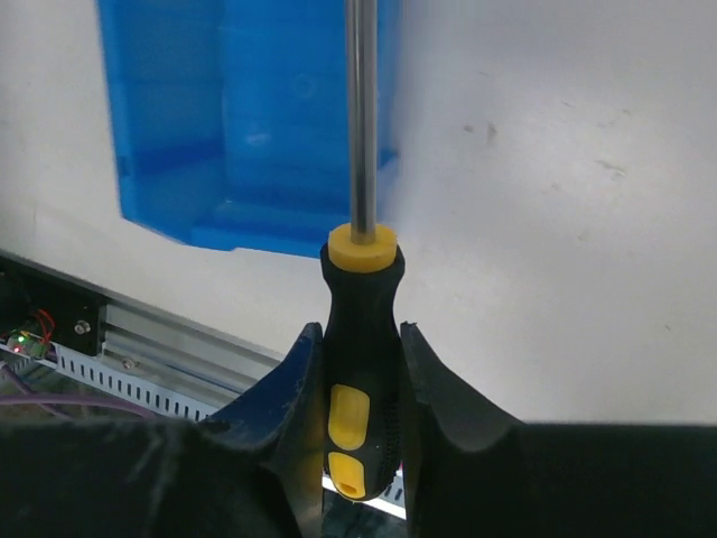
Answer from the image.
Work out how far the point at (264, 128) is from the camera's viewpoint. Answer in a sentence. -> Seen from the camera, the point at (264, 128) lies at a depth of 370 millimeters.
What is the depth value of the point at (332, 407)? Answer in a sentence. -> The camera depth at the point at (332, 407) is 132 millimeters.
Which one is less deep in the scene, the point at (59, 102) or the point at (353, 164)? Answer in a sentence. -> Out of the point at (59, 102) and the point at (353, 164), closest to the camera is the point at (353, 164).
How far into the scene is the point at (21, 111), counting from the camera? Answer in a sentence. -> Relative to the camera, the point at (21, 111) sits at a depth of 415 millimeters.
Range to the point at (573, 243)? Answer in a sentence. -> As far as I can tell, the point at (573, 243) is 348 millimeters from the camera.
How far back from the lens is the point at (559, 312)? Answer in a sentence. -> The photo places the point at (559, 312) at a depth of 368 millimeters.
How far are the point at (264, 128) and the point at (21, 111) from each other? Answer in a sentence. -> Measured in 3D, the distance from the point at (264, 128) to the point at (21, 111) is 221 millimeters.
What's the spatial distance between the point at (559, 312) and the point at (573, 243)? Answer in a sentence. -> The straight-line distance between the point at (559, 312) and the point at (573, 243) is 56 millimeters.
